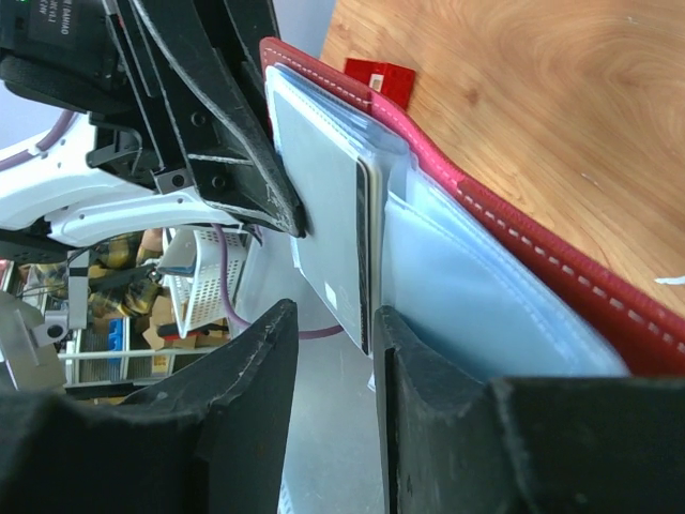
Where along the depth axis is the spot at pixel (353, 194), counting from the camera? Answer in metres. That's 0.125 metres.
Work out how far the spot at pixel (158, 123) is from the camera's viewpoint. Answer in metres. Maybe 0.217 metres.
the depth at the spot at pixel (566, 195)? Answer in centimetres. Approximately 28.0 centimetres.
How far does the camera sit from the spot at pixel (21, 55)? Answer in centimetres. Estimated at 23.3 centimetres.
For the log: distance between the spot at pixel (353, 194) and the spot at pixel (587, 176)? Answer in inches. They're about 8.1 inches apart.
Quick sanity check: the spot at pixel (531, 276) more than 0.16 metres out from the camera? no
